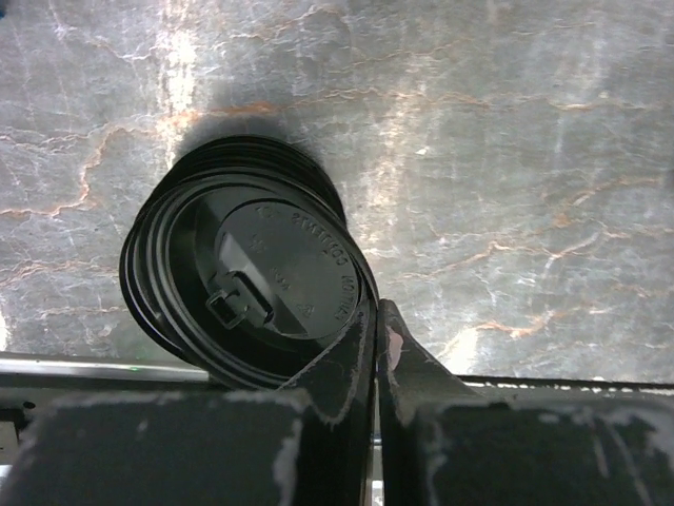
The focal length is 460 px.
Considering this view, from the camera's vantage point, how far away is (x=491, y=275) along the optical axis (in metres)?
0.290

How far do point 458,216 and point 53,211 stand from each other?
213 millimetres

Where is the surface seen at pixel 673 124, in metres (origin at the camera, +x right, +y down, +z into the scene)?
(0.199, -0.076, 0.249)

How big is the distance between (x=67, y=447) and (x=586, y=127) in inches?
10.95

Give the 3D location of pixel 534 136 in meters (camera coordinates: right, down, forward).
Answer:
(0.110, -0.065, 0.244)

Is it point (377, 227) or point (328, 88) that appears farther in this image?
point (377, 227)

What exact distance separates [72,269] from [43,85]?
3.71 inches

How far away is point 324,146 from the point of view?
235mm

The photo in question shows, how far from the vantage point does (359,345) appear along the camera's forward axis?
102 mm

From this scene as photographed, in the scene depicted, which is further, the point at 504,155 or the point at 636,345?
the point at 636,345

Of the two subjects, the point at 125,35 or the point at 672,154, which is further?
the point at 672,154

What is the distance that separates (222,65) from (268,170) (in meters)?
0.063

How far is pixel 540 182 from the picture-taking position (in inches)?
10.22

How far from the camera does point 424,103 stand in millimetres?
229

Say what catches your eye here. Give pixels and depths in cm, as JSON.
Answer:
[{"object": "top lid", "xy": [286, 274], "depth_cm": 18.0}]

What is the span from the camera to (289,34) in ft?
0.678

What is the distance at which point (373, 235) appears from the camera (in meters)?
0.265

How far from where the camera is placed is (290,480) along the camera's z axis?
0.033m
